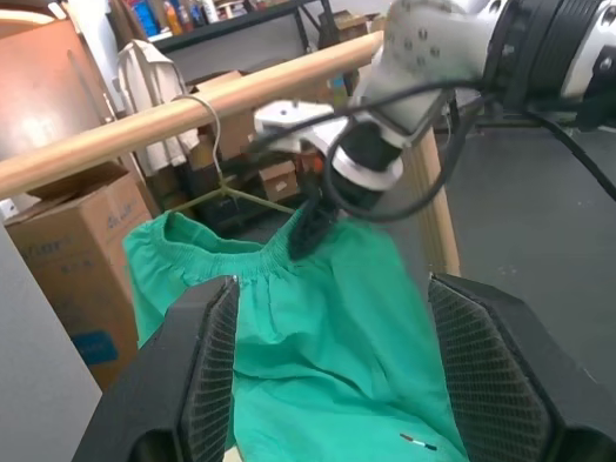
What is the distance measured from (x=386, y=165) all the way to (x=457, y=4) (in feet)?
0.394

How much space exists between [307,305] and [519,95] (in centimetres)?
23.1

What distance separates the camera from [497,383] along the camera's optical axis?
7.3 cm

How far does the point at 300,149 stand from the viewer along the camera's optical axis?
1.144 feet

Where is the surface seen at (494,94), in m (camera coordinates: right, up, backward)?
(0.107, 0.078, -0.271)

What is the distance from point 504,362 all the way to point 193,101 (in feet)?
1.066

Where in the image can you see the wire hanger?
(228, 192)

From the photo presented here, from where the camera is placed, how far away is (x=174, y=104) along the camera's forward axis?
351mm

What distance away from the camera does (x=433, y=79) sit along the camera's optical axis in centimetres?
28.4

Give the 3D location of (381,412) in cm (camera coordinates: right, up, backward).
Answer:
(6.2, -15.3, -38.6)

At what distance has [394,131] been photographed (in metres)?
0.320

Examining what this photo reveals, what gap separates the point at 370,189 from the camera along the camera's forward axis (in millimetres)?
353

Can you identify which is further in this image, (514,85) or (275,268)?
(275,268)

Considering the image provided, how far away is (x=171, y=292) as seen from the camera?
1.380 feet

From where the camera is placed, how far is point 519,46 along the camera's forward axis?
0.249 meters

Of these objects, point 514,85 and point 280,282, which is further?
point 280,282

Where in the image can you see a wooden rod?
(98,144)

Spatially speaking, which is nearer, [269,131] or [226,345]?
[226,345]

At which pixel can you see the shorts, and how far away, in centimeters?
(308, 354), 40.0 centimeters

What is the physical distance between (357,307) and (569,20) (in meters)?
0.244
